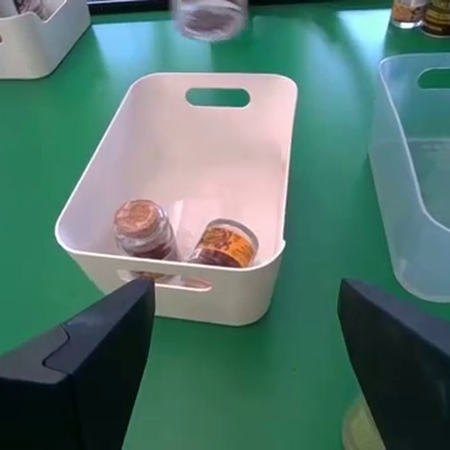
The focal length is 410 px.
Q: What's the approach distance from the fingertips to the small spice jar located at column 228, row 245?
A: Roughly 15.2 cm
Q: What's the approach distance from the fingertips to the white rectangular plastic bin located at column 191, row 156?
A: Roughly 29.8 cm
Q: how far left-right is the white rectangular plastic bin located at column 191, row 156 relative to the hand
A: Left by 2.4 cm
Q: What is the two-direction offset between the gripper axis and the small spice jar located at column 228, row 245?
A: Right by 0.5 cm and down by 4.6 cm
